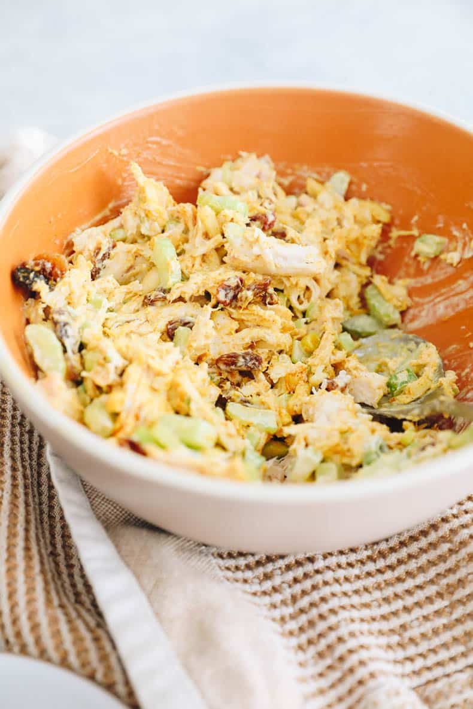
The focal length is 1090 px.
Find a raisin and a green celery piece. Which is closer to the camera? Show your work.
Raisin: pixel (39, 272), depth ≈ 39.2 cm
Green celery piece: pixel (184, 432), depth ≈ 34.9 cm
Compare the depths: 34.9 < 39.2
Closer to the camera: green celery piece
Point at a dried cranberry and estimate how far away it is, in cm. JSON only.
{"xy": [239, 361], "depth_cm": 39.3}
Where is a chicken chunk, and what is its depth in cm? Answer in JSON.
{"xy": [270, 253], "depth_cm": 40.6}
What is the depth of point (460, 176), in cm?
43.6
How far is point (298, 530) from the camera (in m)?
0.33
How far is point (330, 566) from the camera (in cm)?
37.1
